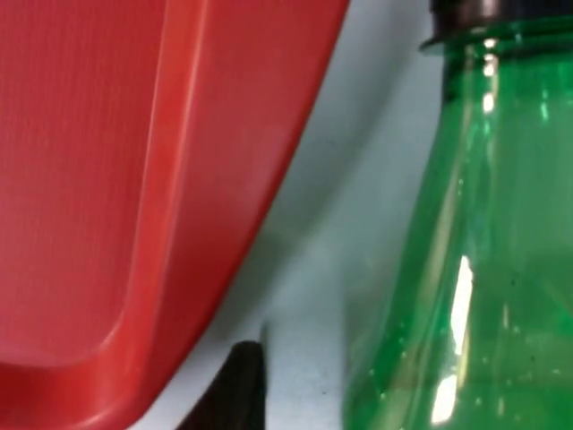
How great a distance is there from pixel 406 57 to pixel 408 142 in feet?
0.060

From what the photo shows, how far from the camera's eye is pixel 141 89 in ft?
0.393

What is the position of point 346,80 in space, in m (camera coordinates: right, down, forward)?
(0.014, -0.033, 0.121)

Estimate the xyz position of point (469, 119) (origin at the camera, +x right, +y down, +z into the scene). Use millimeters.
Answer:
(39, -24, 117)

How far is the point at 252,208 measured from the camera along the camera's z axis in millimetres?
103

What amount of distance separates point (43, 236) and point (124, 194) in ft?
0.070

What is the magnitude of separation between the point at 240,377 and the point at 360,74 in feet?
0.228

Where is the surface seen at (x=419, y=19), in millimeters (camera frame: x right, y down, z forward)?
(29, -45, 118)

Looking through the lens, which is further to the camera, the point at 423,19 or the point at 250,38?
the point at 423,19

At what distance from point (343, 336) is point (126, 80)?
7.7 cm

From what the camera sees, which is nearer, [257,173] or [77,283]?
[257,173]

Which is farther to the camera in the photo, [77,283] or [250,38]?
[77,283]

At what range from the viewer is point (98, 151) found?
0.123 meters

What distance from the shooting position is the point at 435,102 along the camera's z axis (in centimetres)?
12.1

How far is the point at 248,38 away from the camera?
9.4 centimetres

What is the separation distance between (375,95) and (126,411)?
0.089 m

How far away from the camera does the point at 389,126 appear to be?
4.83 inches

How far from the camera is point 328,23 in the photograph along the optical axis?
0.093 m

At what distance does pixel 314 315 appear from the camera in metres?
0.132

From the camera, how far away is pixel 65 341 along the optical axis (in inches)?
5.11

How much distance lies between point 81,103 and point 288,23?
5.4 centimetres
